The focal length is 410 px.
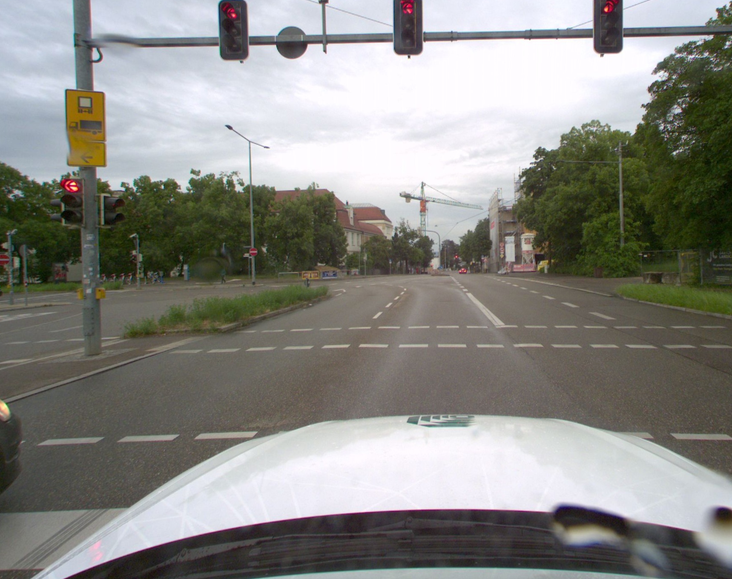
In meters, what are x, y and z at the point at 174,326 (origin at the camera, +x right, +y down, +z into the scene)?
(-4.57, 0.86, 11.27)

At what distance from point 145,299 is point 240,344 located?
1980 centimetres

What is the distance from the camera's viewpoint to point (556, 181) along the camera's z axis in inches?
1509

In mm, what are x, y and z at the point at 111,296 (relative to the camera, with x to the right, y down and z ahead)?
(-16224, 332, 30492)

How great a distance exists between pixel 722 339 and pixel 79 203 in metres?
72.5

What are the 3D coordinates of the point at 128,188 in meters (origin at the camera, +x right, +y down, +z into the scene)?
(-32.51, -14.23, 63.80)

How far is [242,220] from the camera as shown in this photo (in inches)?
2060

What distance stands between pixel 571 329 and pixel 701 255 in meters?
15.3

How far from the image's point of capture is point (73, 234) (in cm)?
5589

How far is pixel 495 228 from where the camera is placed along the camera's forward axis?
249 feet

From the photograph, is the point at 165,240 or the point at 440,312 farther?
the point at 165,240

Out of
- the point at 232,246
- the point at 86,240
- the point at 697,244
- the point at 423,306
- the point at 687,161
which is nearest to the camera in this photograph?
the point at 423,306

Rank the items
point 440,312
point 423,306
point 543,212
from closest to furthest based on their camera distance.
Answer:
point 440,312 < point 423,306 < point 543,212

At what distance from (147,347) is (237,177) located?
162 feet

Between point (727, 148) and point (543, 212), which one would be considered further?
point (543, 212)

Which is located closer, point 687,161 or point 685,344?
point 685,344

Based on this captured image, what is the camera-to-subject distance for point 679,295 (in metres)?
12.4

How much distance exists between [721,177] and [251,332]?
18.8m

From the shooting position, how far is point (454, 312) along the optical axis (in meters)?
12.1

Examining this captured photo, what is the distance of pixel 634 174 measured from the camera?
32536 mm

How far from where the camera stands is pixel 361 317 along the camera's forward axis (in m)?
11.9

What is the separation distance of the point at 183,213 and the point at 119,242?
24.4 feet

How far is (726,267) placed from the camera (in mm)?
16161
